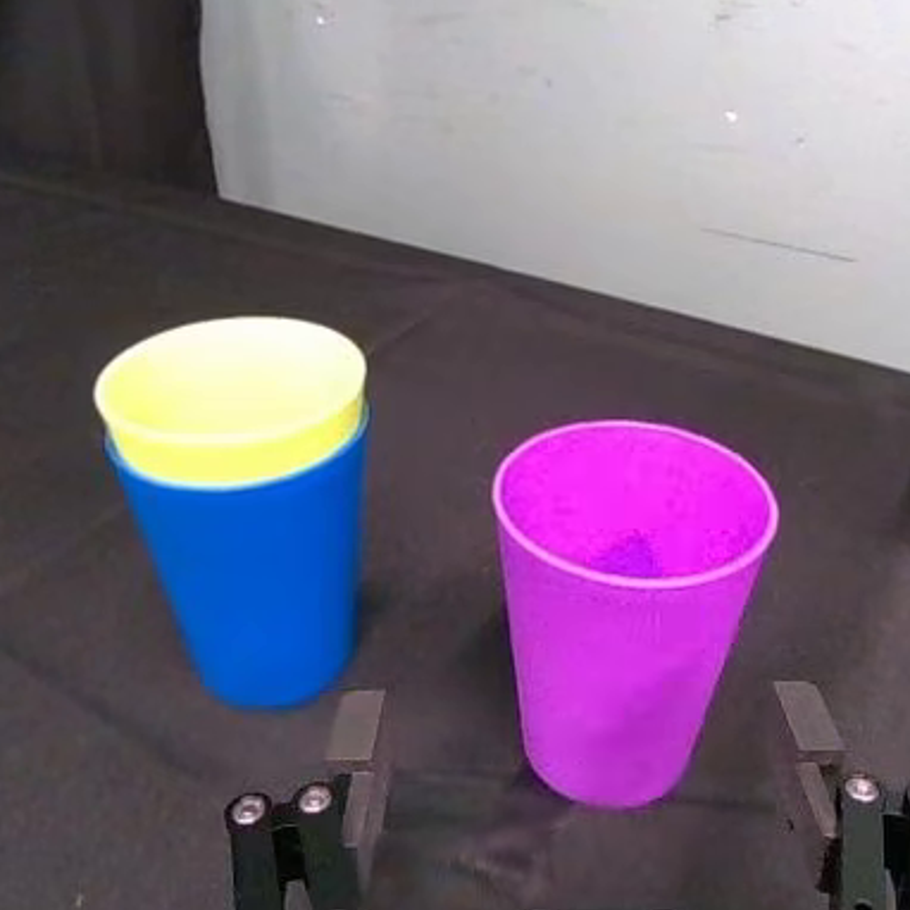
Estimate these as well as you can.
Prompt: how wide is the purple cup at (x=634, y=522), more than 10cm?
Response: No

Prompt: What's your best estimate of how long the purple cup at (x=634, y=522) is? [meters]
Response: 0.092m

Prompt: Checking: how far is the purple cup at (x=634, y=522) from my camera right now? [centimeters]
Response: 24.9cm

